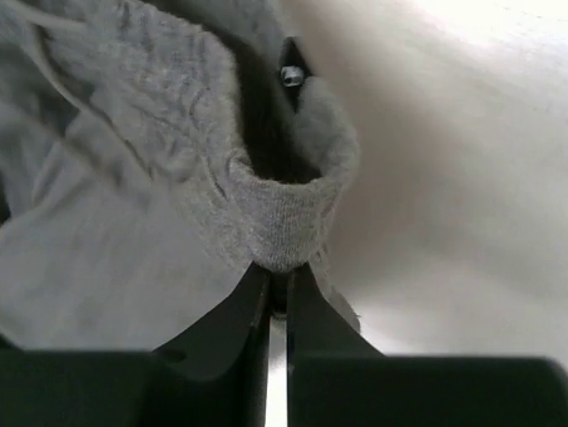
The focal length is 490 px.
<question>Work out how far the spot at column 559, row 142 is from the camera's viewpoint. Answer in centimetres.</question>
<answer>20.8 cm</answer>
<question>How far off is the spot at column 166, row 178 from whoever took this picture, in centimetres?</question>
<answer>26.5 cm</answer>
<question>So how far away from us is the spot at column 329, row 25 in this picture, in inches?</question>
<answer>9.6 in</answer>
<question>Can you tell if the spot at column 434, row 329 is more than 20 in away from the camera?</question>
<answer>no</answer>
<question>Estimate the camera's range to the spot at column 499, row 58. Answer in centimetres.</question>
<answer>20.9 cm</answer>
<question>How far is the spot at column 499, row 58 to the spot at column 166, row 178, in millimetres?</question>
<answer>174 mm</answer>
